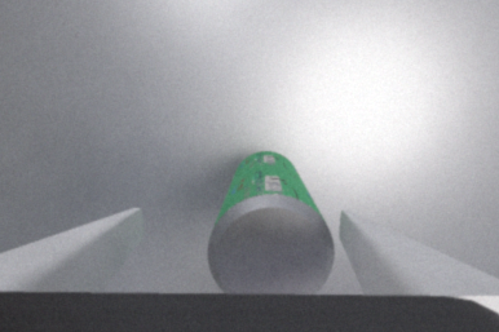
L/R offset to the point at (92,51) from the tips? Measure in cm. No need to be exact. left: 12 cm
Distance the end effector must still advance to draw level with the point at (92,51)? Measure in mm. about 124 mm
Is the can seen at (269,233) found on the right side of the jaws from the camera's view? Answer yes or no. yes
